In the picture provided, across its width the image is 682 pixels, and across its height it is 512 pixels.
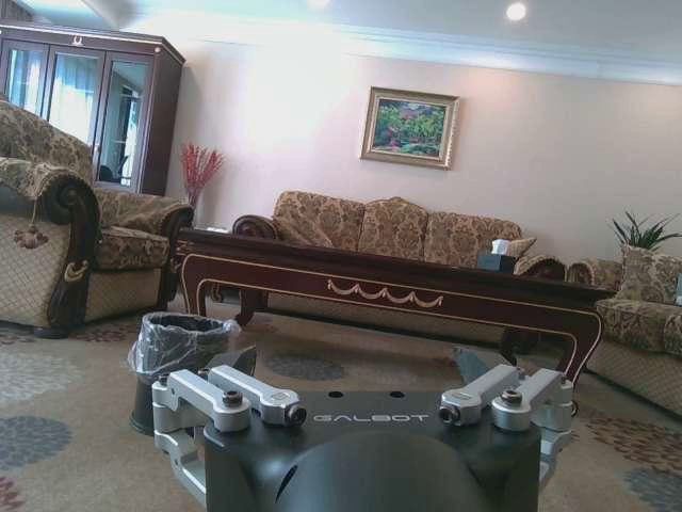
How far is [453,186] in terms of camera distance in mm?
3719

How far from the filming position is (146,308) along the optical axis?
2.310 m

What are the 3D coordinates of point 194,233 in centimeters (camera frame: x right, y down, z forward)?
(-56.0, -10.2, 165.6)

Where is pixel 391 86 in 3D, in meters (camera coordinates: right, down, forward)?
(0.508, -1.556, 3.760)

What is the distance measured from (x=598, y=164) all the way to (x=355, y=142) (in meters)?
2.126

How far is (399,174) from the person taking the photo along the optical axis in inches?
148.36

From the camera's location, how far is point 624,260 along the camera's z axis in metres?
2.344

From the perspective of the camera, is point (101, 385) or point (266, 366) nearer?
point (101, 385)

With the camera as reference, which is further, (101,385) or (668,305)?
(668,305)

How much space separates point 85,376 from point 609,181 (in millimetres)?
4023

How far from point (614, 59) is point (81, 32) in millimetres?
4605

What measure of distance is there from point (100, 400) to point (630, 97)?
4386 mm

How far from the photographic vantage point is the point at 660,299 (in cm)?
218.5

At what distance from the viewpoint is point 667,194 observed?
3521 mm

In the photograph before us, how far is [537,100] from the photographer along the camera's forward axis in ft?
11.931

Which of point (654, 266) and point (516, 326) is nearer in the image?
point (516, 326)

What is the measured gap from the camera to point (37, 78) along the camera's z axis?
3.639 metres
